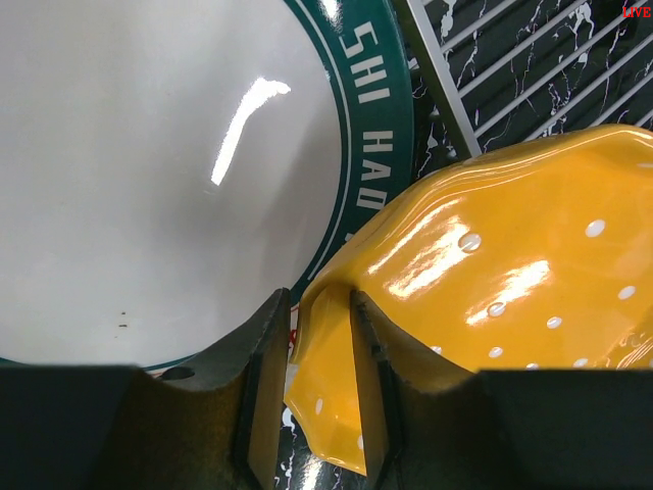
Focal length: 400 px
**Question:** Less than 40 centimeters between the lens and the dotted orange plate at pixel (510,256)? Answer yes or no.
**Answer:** yes

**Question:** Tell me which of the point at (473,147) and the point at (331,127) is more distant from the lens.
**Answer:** point at (331,127)

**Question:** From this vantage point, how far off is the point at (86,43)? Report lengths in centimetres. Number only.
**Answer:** 17.2

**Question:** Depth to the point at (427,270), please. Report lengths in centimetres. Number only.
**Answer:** 14.6

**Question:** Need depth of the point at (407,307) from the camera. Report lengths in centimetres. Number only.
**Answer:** 15.4

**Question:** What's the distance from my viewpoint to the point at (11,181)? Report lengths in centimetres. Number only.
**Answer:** 17.2

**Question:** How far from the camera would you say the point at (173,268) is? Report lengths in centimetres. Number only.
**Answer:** 20.7

